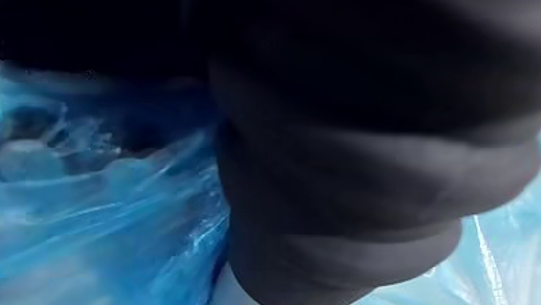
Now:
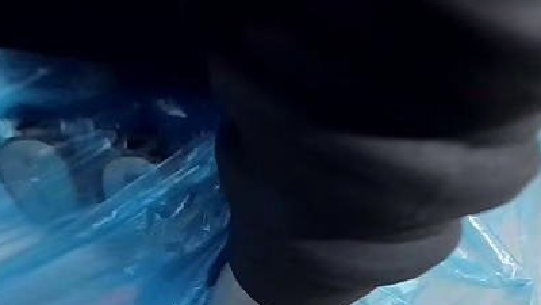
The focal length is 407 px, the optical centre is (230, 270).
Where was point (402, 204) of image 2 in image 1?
on the gripper
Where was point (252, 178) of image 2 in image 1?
on the gripper
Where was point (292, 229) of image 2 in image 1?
on the gripper
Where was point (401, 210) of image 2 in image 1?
on the gripper
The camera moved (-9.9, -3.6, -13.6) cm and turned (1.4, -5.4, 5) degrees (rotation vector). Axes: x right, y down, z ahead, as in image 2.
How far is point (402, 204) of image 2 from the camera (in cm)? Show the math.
Same point in image 1: it moves with the camera, so can't triangulate
Estimated depth ≈ 6.1 cm
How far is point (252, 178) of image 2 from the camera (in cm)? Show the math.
Same point in image 1: it moves with the camera, so can't triangulate
Estimated depth ≈ 6.8 cm
